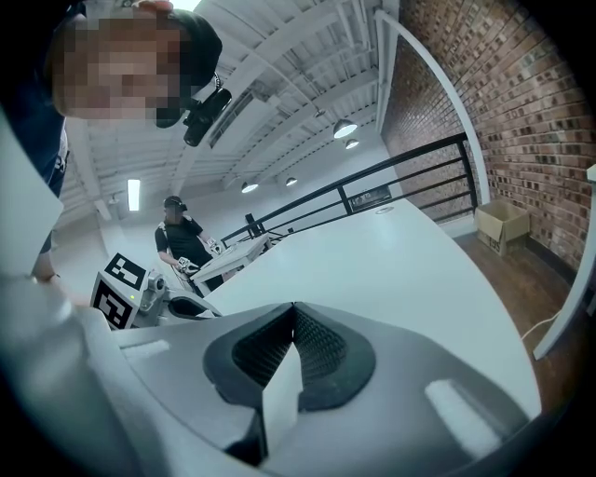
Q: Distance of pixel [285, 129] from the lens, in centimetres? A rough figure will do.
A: 285cm
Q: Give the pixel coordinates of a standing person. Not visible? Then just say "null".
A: [182, 243]
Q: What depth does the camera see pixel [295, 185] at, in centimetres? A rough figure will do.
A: 630cm
